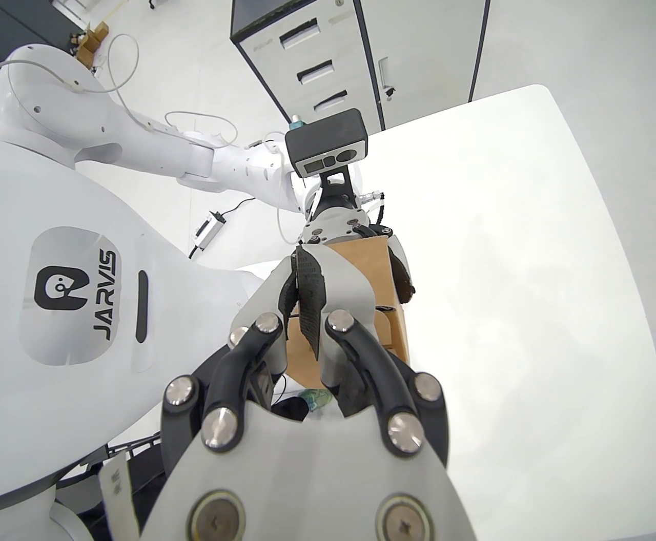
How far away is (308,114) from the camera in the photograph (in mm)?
1022

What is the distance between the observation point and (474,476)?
18.34 inches

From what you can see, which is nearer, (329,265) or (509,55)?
(329,265)

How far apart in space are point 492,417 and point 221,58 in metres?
2.918

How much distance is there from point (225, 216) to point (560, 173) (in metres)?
1.802

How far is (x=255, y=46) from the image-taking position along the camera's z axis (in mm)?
721

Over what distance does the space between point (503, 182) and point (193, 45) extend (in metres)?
3.090

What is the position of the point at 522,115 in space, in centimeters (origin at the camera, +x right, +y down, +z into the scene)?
(50.6, -37.0, 57.0)

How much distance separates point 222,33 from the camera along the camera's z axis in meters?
2.141

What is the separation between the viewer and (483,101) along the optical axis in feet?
2.008

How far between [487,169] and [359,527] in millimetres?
725

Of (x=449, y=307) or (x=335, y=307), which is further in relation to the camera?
(x=449, y=307)

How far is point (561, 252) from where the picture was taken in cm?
49.1

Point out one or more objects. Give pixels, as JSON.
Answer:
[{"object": "carton", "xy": [392, 327]}]

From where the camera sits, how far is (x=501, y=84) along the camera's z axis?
126.5 centimetres

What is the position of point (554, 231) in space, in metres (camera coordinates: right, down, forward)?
(0.511, -0.069, 0.503)

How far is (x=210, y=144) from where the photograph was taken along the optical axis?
42.7cm

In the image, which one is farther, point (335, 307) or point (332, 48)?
point (332, 48)
